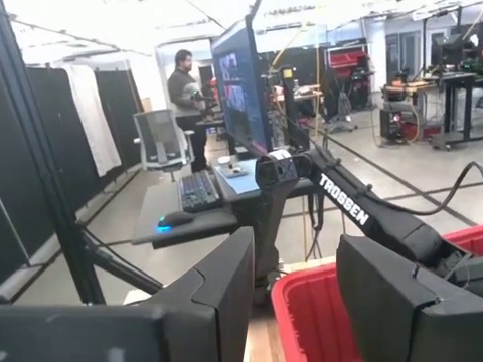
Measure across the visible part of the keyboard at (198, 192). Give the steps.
Real size ≈ 14.4 cm
Opposite edges: (179, 198), (214, 188)
Size in pixels = √((214 - 179)² + (198 - 188)²) = 36 px
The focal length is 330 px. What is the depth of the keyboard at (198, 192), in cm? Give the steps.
Depth = focal length · real size / size in pixels = 330 · 14.4 / 36 = 132.0 cm
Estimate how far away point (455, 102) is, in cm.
461.3
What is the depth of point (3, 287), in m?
2.55
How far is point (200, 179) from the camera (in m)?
1.48
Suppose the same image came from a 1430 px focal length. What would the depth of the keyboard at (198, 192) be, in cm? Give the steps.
Depth = focal length · real size / size in pixels = 1430 · 14.4 / 36 = 572.0 cm
